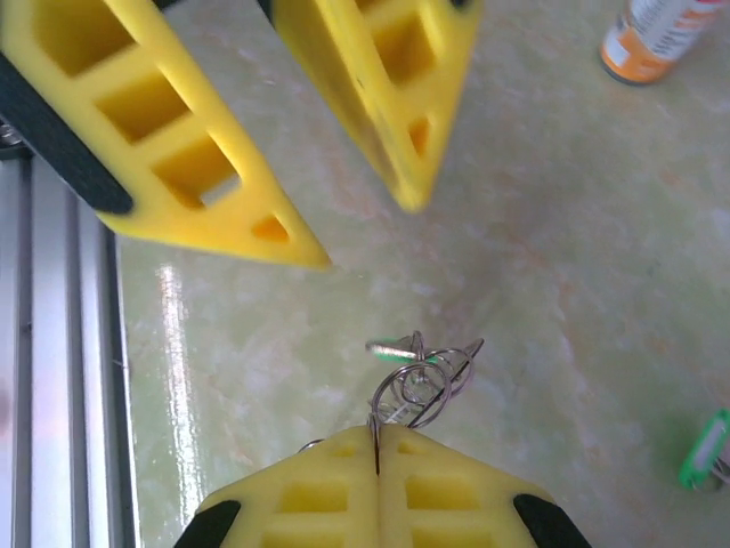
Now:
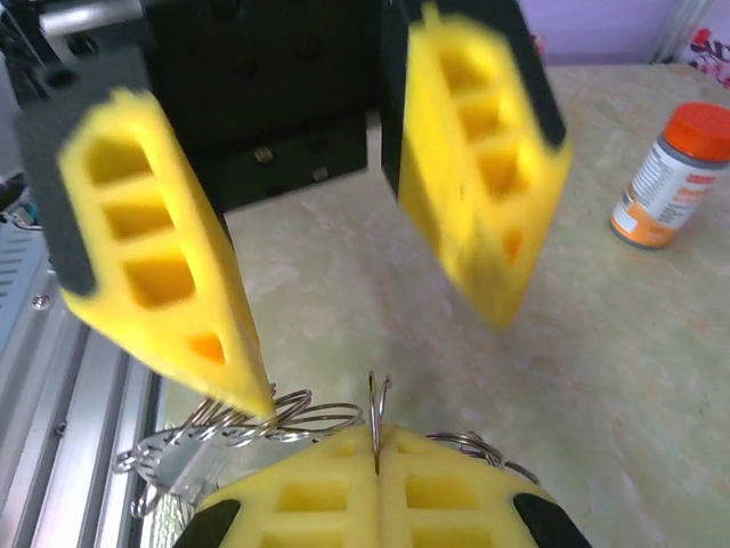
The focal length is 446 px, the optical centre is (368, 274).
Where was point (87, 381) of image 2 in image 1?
[43, 281]
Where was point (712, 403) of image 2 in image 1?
[662, 261]
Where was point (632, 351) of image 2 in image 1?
[594, 210]
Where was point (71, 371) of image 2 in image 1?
[24, 272]
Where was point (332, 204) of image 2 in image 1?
[274, 50]
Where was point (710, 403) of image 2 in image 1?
[660, 261]
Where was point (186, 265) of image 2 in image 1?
moved
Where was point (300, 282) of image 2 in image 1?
hidden
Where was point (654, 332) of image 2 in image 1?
[621, 188]
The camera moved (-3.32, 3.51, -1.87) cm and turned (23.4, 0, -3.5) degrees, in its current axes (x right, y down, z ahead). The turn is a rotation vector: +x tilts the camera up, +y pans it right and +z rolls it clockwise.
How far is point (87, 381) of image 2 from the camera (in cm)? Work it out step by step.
In image 1: (43, 281)
Lens distortion: small
Corrected for the turn = (43, 281) rotated by (-23.4, 0, 3.5) degrees = (9, 452)
Disparity in x = 9 - 87 = -78 px
Pixels from centre = 9 - 368 = -359 px
Depth = (focal length * move right - pixels from centre * move ahead) / disparity = (446 * (-3.32) - (-359) * (-1.87)) / (-78) = (-1480.72 - 671.33) / (-78) = -2152.05 / (-78) = 27.6 cm
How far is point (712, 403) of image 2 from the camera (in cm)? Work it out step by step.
In image 1: (662, 261)
Lens distortion: small
Corrected for the turn = (662, 261) rotated by (-23.4, 0, 3.5) degrees = (681, 472)
Disparity in y = 472 - 403 = 69 px
Pixels from centre = 472 - 274 = 198 px
Depth = (focal length * move down - pixels from centre * move ahead) / disparity = (446 * 3.51 - 198 * (-1.87)) / 69 = (1565.46 - (-370.26)) / 69 = 1935.72 / 69 = 28.1 cm
